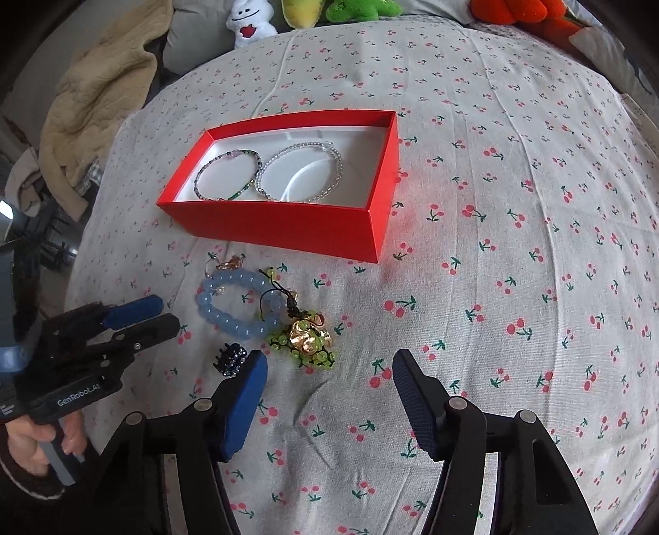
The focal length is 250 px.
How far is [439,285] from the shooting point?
0.472 feet

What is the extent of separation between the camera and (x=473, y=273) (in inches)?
5.55

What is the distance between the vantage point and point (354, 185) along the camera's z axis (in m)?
0.14

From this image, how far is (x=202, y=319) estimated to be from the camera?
0.601 feet

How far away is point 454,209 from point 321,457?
18.3 cm

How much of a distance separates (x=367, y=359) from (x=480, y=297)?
0.08m

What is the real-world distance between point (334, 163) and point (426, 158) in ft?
0.27

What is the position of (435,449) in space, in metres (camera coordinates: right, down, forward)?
(0.032, 0.049, 0.062)

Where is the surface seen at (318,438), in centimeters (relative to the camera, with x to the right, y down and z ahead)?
(-0.7, 8.6, 12.9)

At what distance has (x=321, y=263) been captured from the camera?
17.0cm

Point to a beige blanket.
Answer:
[95,90]

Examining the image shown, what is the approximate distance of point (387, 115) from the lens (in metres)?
0.14

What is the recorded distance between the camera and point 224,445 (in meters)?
0.06

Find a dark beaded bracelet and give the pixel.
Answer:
(259, 163)

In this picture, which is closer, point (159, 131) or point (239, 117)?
point (239, 117)

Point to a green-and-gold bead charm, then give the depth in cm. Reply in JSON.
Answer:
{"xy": [307, 339], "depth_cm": 14.2}

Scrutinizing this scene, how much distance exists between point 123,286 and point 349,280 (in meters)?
0.26

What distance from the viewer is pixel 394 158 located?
15.1cm

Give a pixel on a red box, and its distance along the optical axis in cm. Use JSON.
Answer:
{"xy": [288, 226], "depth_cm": 14.8}

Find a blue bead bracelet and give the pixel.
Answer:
[237,324]

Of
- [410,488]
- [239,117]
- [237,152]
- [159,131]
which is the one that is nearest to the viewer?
[410,488]

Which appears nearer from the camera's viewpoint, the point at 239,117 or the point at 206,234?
the point at 206,234
